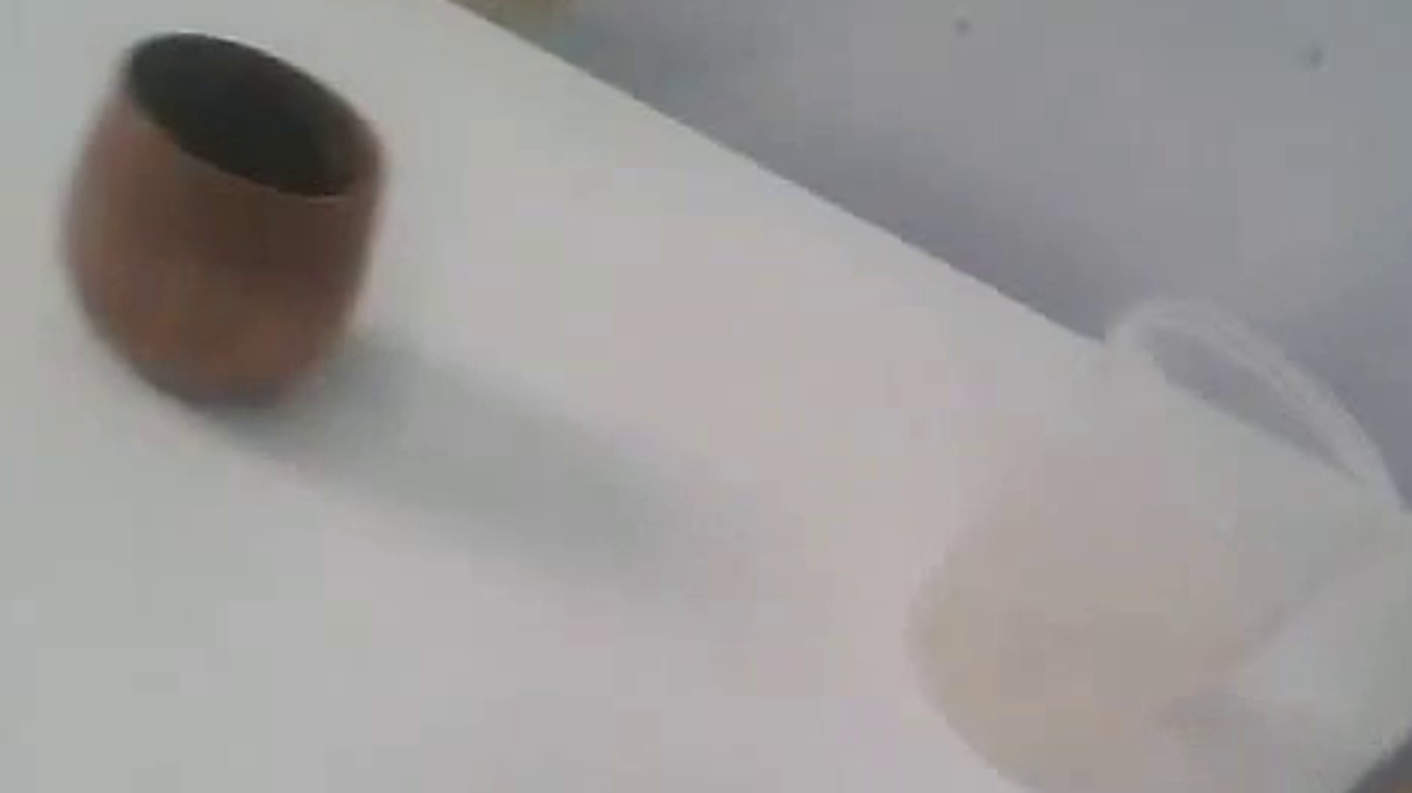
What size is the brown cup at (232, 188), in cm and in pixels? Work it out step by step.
Physical span ≈ 9.2 cm
Opposite edges: (158, 385), (280, 62)
Span in the image = √((280 − 158)² + (385 − 62)²) = 345 px
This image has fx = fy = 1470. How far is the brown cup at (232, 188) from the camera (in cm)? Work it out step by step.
Depth = focal length × physical span ÷ span in the image = 1470 × 9.2 ÷ 345 = 39.2 cm
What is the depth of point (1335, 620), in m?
0.685
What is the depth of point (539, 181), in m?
0.584
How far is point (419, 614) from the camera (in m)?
0.398
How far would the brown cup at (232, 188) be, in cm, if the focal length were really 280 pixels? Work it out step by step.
Depth = focal length × physical span ÷ span in the image = 280 × 9.2 ÷ 345 = 7.5 cm
